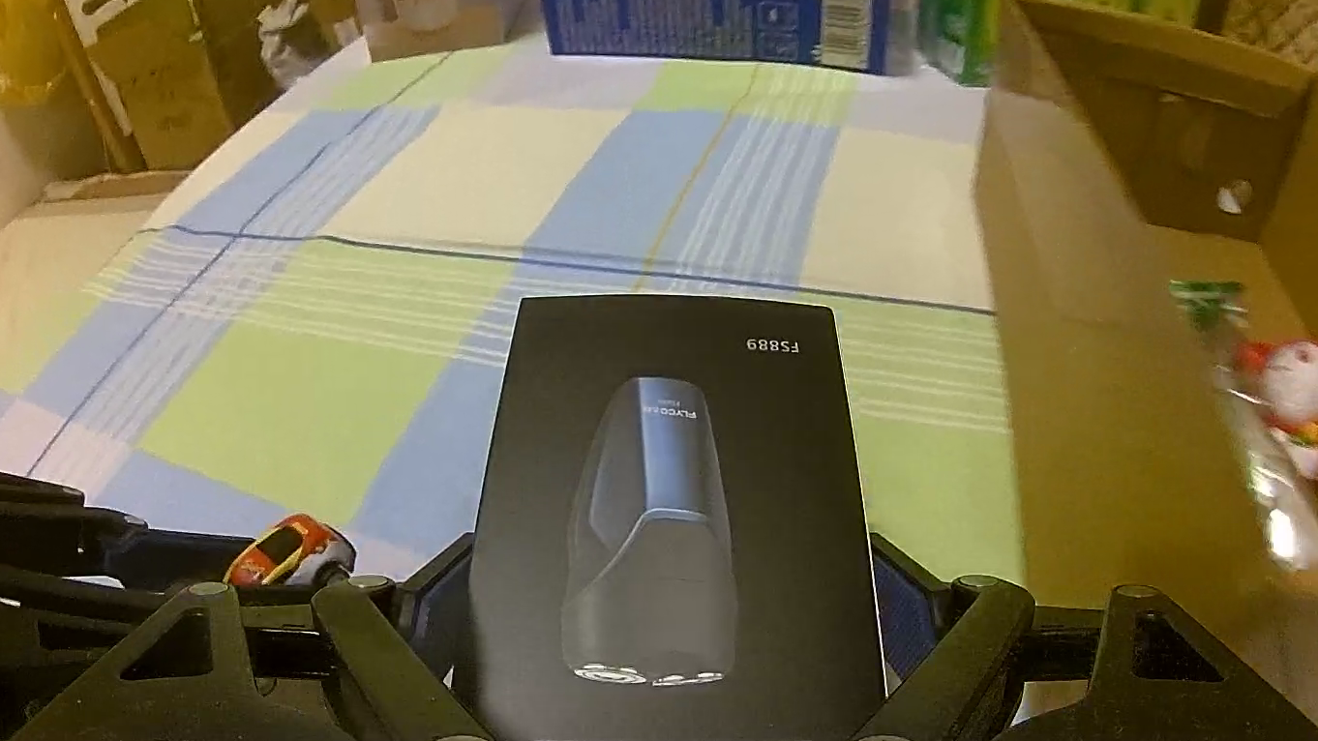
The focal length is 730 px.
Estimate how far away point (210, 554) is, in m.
0.182
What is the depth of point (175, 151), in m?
1.074
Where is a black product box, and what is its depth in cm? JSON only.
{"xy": [671, 578], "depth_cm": 12.0}
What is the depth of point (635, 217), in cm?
39.5
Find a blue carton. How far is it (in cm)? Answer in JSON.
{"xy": [799, 11], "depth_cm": 49.3}
